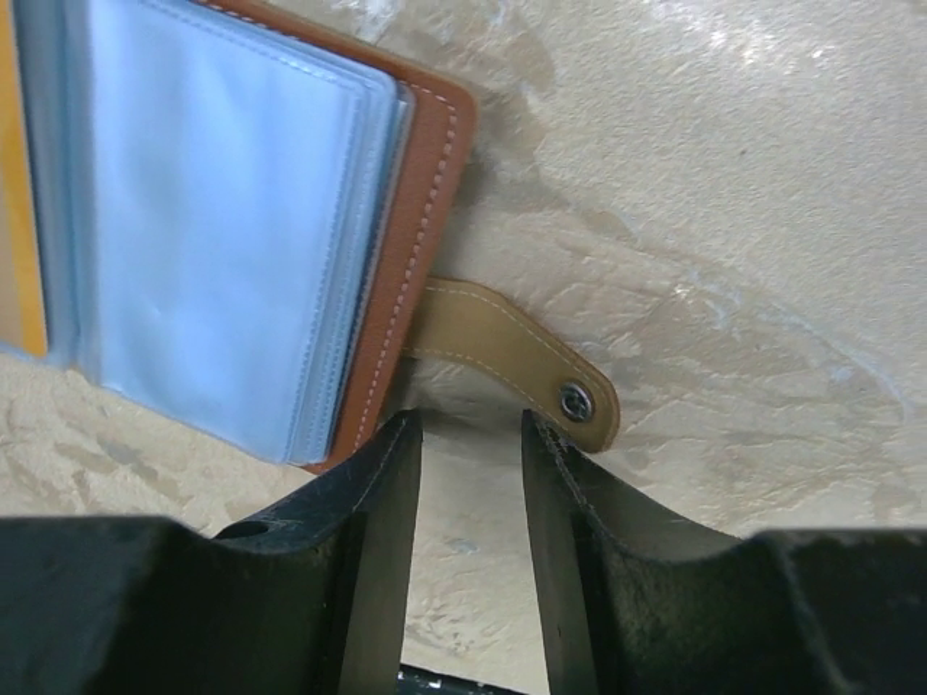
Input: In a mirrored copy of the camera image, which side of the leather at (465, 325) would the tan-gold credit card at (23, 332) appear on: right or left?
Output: right
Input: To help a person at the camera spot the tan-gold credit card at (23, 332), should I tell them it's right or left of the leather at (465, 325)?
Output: left
